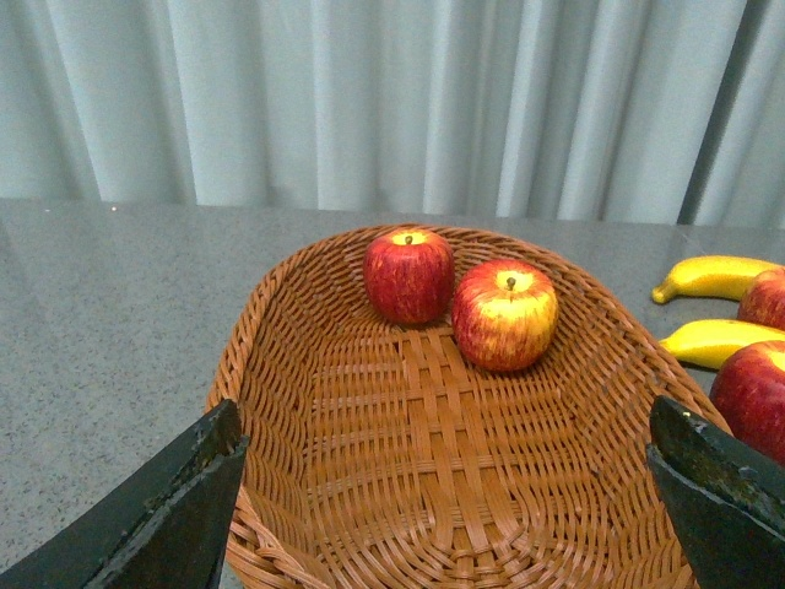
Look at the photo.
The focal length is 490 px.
> Which object, the long yellow banana seen at (724, 276) or the apple seen at (505, 306), has more distance to the camera? Answer in a sentence.
The long yellow banana, it's more distant.
> How broad is the apple seen at (505, 306)? Answer in a sentence.
I'd say 68 mm.
> How far are the apple seen at (505, 306) and the long yellow banana seen at (724, 276) from each other? Tell me briefly.
283 mm
